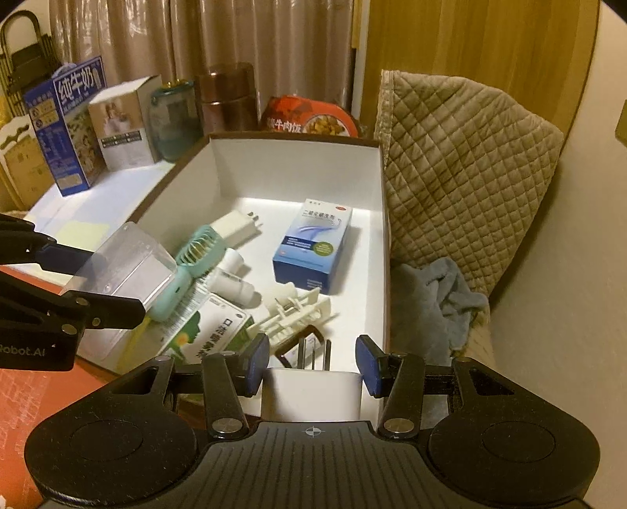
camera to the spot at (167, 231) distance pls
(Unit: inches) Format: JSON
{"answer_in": 12.5}
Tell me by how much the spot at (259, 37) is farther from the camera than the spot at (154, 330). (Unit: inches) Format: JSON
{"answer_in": 28.0}
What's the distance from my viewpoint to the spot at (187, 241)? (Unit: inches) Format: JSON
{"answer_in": 13.0}
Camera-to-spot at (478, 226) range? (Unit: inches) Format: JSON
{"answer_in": 22.9}
